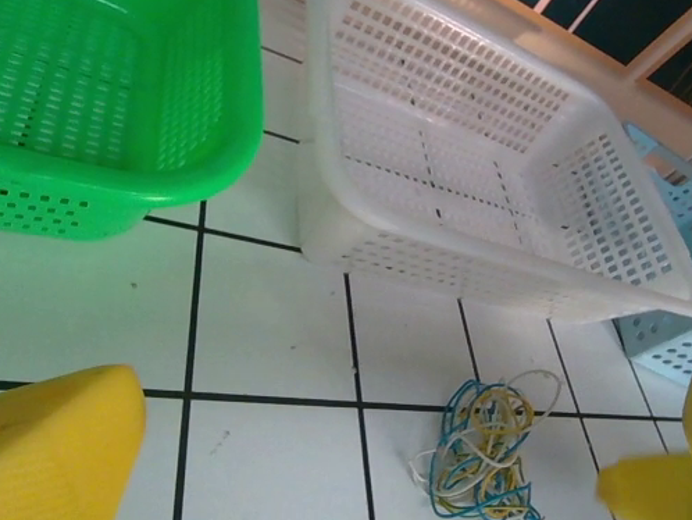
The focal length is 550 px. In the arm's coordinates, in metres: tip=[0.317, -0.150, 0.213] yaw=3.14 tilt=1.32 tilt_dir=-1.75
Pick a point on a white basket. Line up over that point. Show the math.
White basket: at (449, 163)
Where the gripper would land: below the picture
Gap right in the picture ~ 0.177 m
Gap up in the picture ~ 0.354 m
Picture right, in the arm's axes = (cos(yaw), sin(yaw)) = (cos(3.14), sin(3.14)) = (-1.000, 0.002)
Picture up, in the arm's axes = (-sin(yaw), cos(yaw)) = (-0.002, -1.000)
Move = gap right * picture right + gap up * picture up = 0.177 * (-1.000, 0.002) + 0.354 * (-0.002, -1.000) = (-0.178, -0.354) m
Target = tip + move = (0.317, -0.150) + (-0.178, -0.354) = (0.139, -0.504) m
Distance to move = sqrt((-0.178)**2 + (-0.354)**2) = 0.396 m
Lined up before the move (within 0.02 m)? 0.396 >= 0.02, so no
